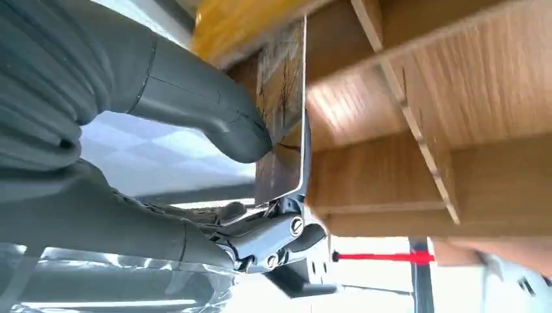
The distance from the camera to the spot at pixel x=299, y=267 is 119.4 cm.
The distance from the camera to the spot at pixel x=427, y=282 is 290.3 cm.
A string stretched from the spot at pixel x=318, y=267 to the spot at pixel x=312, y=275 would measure 7.4 cm.
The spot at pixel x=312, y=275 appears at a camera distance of 117.8 cm.
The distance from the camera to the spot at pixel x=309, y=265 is 118.5 cm.
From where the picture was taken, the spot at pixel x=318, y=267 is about 124.3 cm away.
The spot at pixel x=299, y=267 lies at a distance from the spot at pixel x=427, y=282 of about 240.2 cm.
